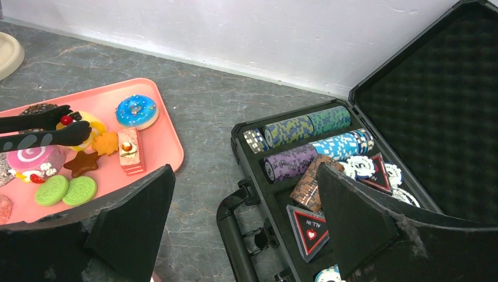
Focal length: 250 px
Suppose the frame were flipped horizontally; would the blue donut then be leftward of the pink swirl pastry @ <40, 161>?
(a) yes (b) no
(a)
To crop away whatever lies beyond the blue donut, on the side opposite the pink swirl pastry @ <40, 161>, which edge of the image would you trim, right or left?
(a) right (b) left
(a)
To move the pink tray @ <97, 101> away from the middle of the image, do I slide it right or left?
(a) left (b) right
(a)
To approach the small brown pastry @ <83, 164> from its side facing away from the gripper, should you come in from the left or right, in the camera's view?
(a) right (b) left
(b)
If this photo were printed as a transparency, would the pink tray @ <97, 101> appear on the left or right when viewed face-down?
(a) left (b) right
(b)
